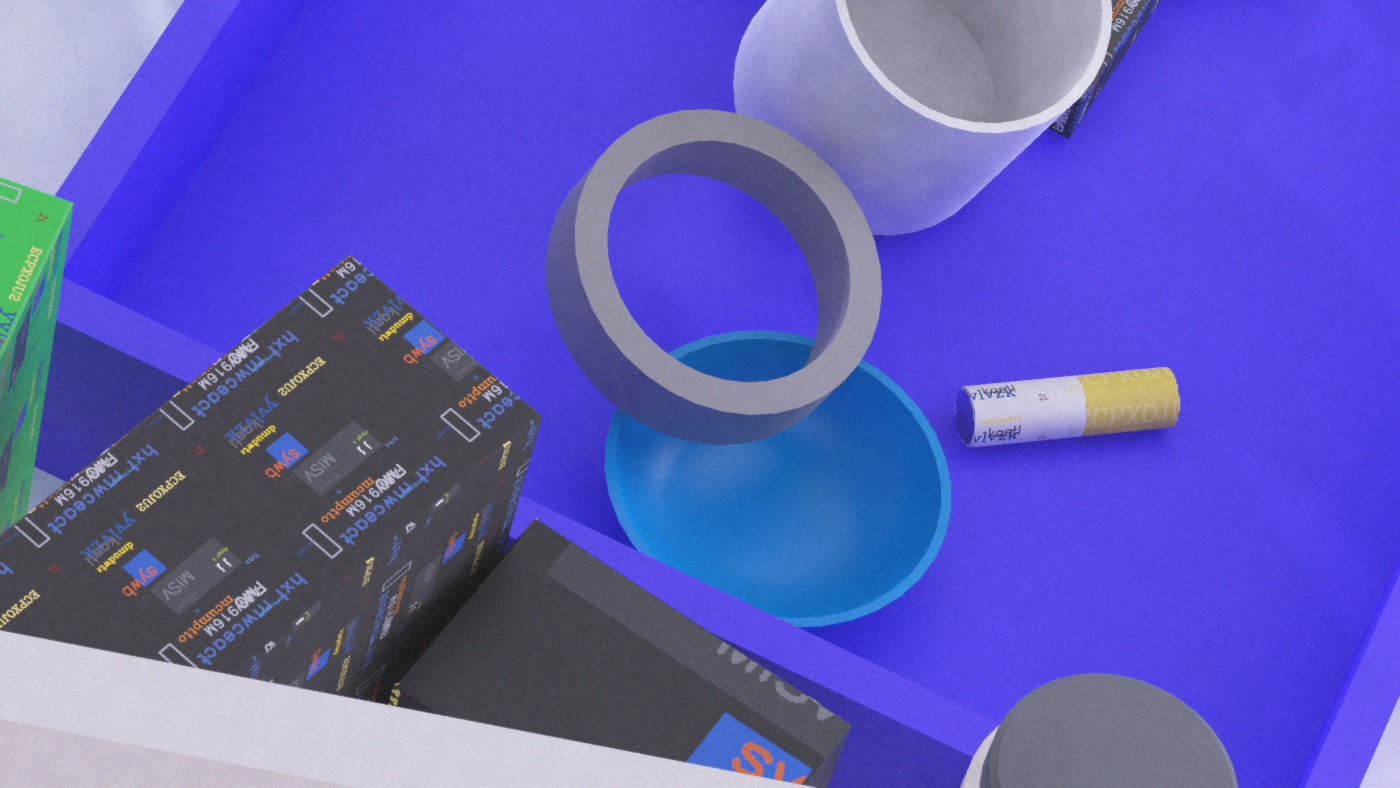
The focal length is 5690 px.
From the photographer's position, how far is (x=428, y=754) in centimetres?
113.1

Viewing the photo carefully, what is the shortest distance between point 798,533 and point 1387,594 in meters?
0.172

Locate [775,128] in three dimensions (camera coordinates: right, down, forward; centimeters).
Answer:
(2.2, -7.8, 166.9)

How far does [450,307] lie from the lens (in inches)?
66.66

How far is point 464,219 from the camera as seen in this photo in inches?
67.41

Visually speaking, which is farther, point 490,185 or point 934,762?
point 490,185

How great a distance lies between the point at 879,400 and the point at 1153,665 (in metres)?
0.112

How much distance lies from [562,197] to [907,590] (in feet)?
0.543

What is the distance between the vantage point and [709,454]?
1675 mm

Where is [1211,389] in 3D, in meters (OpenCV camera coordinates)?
(0.155, -0.001, 1.726)

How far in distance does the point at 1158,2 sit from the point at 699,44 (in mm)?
151

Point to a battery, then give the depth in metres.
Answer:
(1067, 407), 1.692 metres

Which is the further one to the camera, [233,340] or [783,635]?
[233,340]

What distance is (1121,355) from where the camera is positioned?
5.668ft

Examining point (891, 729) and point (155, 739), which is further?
point (891, 729)

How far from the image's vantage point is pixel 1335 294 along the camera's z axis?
69.10 inches

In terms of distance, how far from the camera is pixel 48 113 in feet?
5.611

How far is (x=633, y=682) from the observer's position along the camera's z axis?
143.9 cm
